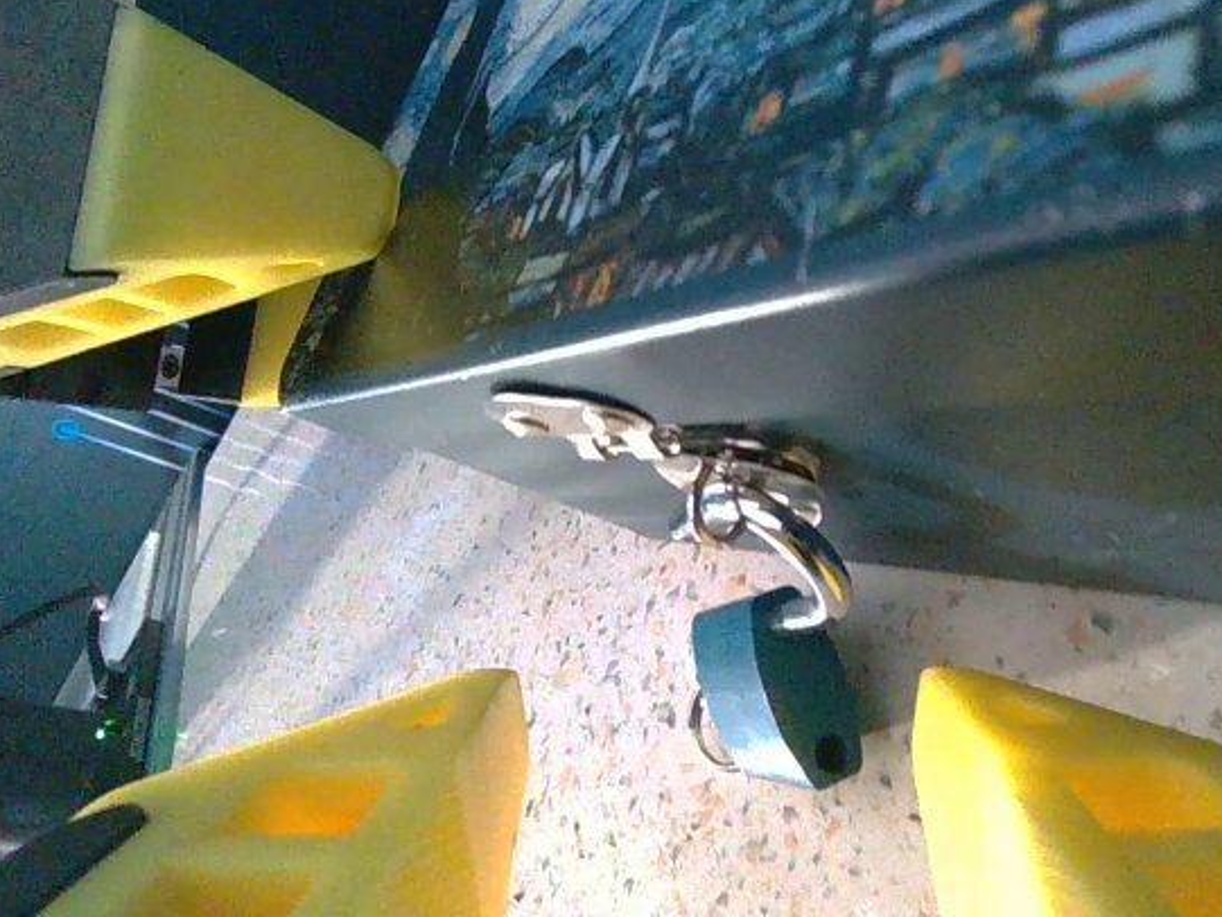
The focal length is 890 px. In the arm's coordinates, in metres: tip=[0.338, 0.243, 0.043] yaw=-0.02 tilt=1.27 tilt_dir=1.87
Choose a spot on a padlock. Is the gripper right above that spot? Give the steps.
Padlock: pixel (775, 690)
Where the gripper would land: (919, 774)
Gap right in the picture ≈ -0.006 m
Gap up in the picture ≈ 0.009 m
Picture right, in the arm's axes = (cos(yaw), sin(yaw)) = (cos(-0.02), sin(-0.02)) = (1.000, -0.020)
Picture up, in the arm's axes = (-sin(yaw), cos(yaw)) = (0.020, 1.000)
Move = gap right × picture right + gap up × picture up = -0.006 × (1.000, -0.020) + 0.009 × (0.020, 1.000) = (-0.006, 0.009) m
Goal = tip + move = (0.338, 0.243) + (-0.006, 0.009) = (0.332, 0.252) m
Length of the move = √((-0.006)² + 0.009²) = 0.011 m
Lined up (within 0.02 m)? 0.011 < 0.02, so yes
